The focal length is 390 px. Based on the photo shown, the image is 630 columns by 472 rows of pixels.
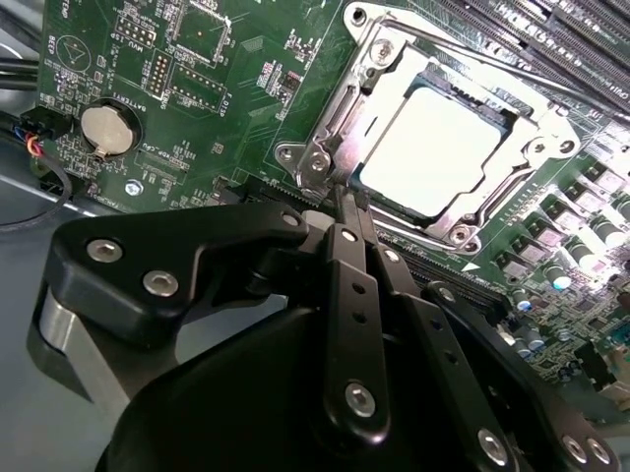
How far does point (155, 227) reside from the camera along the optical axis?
8.3cm

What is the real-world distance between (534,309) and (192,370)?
0.625 feet

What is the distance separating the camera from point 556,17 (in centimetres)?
12.4

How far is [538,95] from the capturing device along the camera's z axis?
0.456 feet

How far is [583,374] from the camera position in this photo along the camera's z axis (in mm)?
218

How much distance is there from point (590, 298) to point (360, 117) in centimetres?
15.2

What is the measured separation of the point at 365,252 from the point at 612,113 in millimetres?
105

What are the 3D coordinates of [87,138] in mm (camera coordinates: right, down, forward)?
(-89, -38, 152)

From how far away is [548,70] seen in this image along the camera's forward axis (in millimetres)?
133

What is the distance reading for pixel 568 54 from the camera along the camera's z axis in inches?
5.10

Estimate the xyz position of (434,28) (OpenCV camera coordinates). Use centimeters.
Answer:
(4.0, -6.8, 12.7)

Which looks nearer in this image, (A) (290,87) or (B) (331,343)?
(B) (331,343)

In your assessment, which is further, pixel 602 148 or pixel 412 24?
pixel 602 148

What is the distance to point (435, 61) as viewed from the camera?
130 mm

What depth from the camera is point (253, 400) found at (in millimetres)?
63

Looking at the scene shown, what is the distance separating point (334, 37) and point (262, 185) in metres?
0.063

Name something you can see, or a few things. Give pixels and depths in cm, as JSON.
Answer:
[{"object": "green motherboard", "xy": [227, 107], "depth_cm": 14.8}, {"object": "cpu cover", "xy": [532, 118], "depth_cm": 14.3}, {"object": "coin cell battery", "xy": [106, 130], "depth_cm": 14.9}]

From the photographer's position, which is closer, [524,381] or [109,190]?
[524,381]
